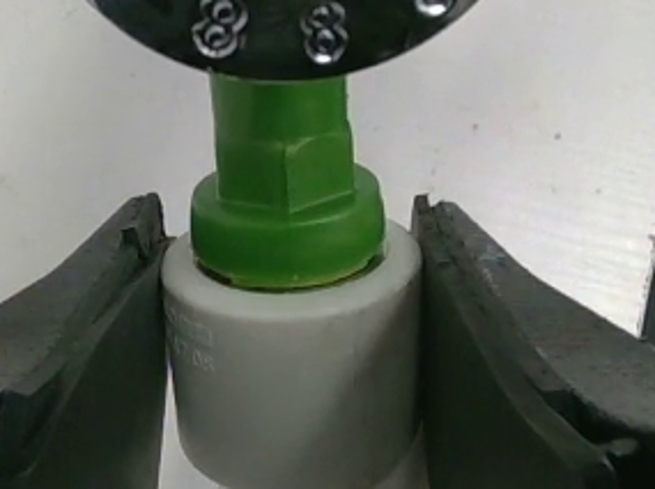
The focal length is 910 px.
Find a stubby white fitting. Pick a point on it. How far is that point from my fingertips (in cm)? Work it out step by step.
Where the fingertips would meet: pixel (298, 221), depth ≈ 14.9 cm
Stubby white fitting: pixel (295, 379), depth ≈ 11.2 cm
Forward = object depth - fingertip depth = 11.2 - 14.9 = -3.7 cm
Right of the fingertips ≈ 0.0 cm
Down from the fingertips ≈ 1.5 cm
Straight-line distance = sqrt(forward^2 + right^2 + down^2) = sqrt((-3.7)^2 + 0.0^2 + 1.5^2) = 4.0 cm
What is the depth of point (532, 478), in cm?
7.8
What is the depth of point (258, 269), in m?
0.114
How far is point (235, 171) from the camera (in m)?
0.116
